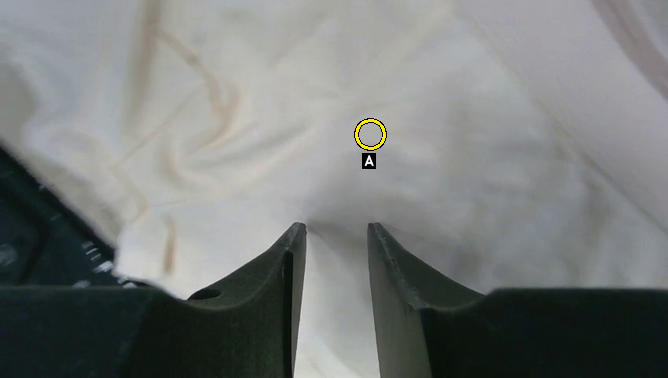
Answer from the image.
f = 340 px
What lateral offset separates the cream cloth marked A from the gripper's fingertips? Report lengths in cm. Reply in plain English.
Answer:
Looks like 1.4 centimeters to the right.
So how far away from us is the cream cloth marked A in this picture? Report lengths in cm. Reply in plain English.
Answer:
I'd say 13.8 centimeters.
